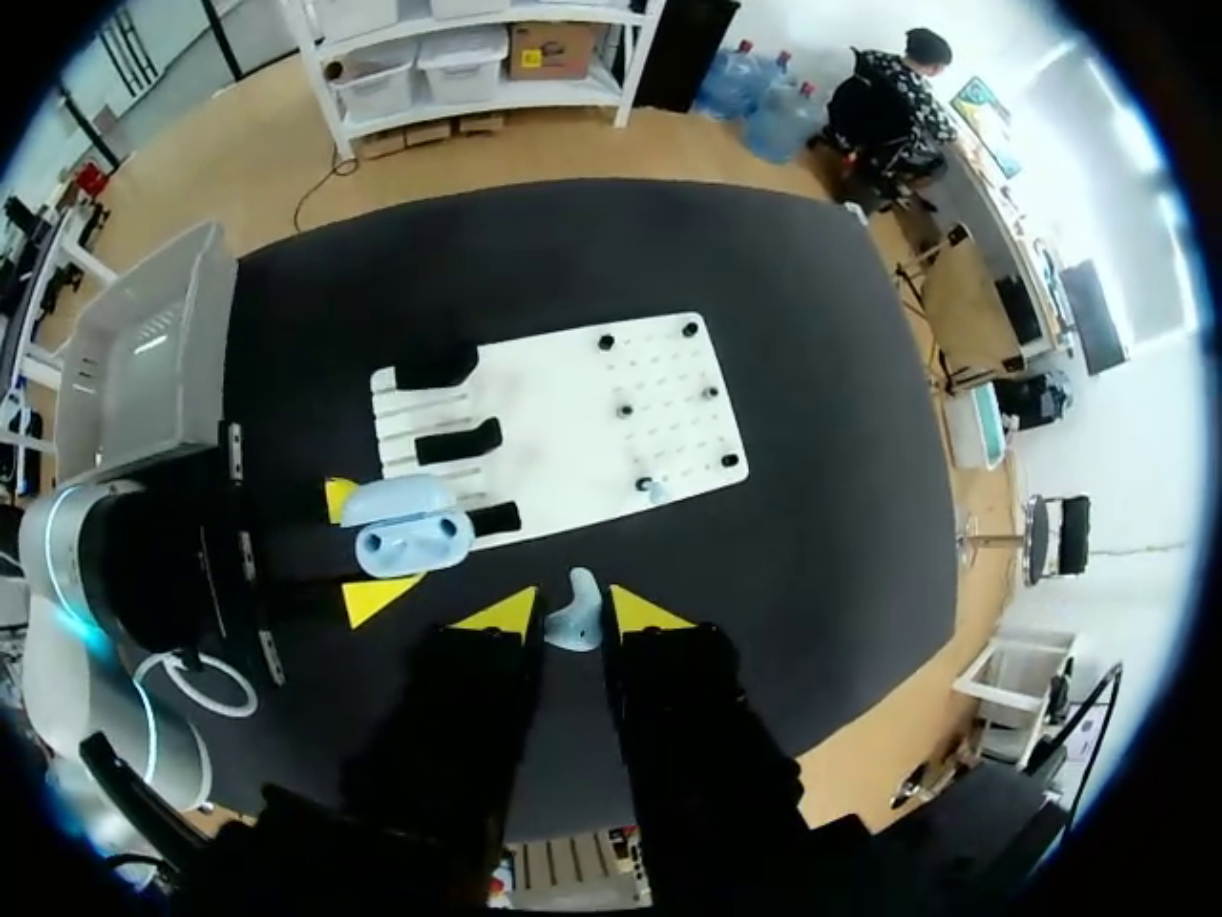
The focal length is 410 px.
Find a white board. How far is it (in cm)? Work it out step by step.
Location: (556, 423)
Edges: (533, 337), (580, 527)
Span in pixels = sqrt((580 - 533)**2 + (527 - 337)**2) = 196 px
Physical span ~ 15.8 cm
Distance from the camera = focal length * physical span / span in pixels = 410 * 15.8 / 196 = 33.1 cm
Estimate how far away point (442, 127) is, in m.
1.14
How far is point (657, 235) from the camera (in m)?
0.37
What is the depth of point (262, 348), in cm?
29.0
